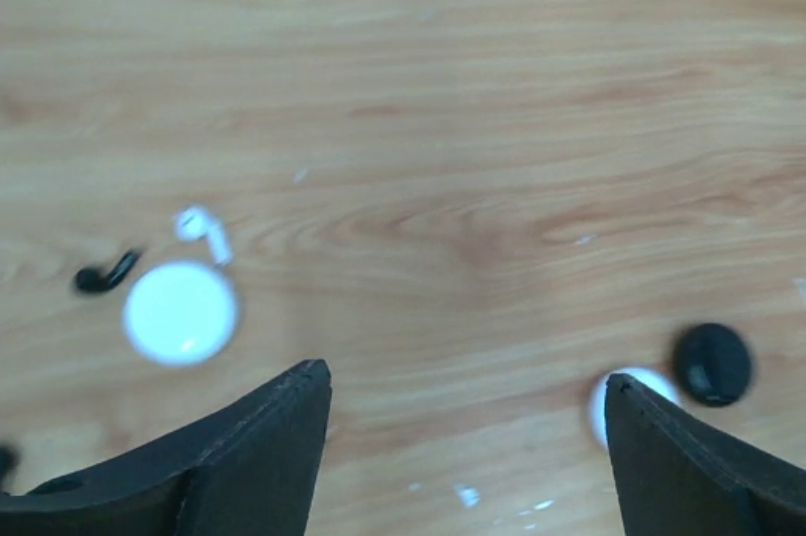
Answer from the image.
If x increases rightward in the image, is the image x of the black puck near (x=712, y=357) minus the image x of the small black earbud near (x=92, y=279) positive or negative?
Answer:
positive
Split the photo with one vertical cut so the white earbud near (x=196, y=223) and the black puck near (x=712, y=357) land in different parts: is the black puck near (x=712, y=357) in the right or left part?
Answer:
right
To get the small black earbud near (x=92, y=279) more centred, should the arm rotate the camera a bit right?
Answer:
no
